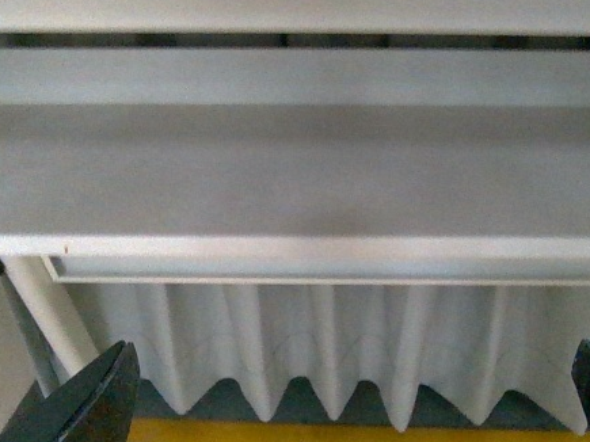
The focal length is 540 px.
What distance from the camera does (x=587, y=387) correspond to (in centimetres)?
9.4

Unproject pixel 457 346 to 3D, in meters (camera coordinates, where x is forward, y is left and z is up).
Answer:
(0.824, -0.250, -0.193)

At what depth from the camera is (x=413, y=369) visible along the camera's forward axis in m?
0.80

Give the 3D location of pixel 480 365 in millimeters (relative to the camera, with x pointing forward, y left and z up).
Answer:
(801, -278, -216)

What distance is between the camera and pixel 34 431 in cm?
7.4

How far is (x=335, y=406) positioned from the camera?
32.24 inches

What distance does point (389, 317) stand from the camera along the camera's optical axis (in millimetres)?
864

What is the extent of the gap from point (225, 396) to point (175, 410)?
0.08 m

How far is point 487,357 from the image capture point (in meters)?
0.80

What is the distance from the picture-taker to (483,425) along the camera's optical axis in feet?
2.64

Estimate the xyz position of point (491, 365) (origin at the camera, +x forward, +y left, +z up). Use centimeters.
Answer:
(79.4, -29.2, -21.4)

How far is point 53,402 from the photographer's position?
0.258 feet

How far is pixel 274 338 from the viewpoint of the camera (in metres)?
0.83

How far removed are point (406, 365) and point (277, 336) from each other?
0.654ft
